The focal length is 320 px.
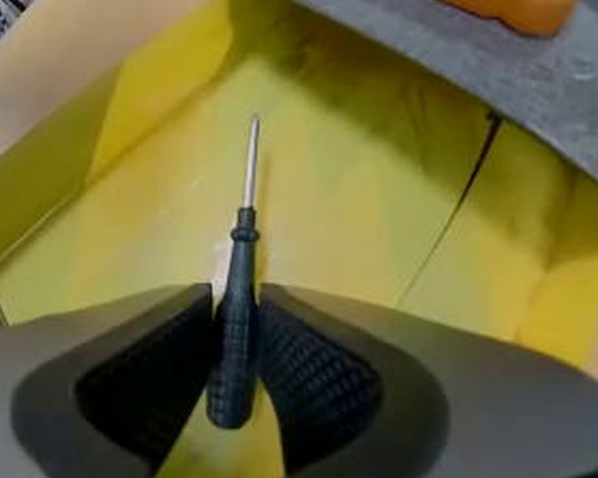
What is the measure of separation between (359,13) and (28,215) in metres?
0.169

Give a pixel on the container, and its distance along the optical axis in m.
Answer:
(88, 168), 0.132 m

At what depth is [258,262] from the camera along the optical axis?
0.134 meters

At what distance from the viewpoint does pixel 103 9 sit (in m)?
0.177

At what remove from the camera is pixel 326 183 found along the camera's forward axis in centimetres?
14.2

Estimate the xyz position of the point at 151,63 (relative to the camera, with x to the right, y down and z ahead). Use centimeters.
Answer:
(-6.5, -7.5, 11.6)

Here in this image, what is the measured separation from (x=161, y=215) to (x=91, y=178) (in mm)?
44

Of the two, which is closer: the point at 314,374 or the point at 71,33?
the point at 314,374

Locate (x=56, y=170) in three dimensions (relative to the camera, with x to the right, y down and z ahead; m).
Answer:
(-0.107, -0.024, 0.117)

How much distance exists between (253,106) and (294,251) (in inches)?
2.96

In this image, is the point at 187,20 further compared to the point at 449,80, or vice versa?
the point at 187,20

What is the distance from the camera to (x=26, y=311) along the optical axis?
0.121 m

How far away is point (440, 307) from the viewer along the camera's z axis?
0.435ft

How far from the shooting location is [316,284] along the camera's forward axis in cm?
13.3

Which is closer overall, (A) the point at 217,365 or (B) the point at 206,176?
(A) the point at 217,365

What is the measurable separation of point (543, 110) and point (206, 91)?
15.0cm

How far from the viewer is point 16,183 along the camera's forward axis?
0.341 feet

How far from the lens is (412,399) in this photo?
0.059 m

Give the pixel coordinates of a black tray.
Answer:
[581,82]

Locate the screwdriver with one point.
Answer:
(234, 288)
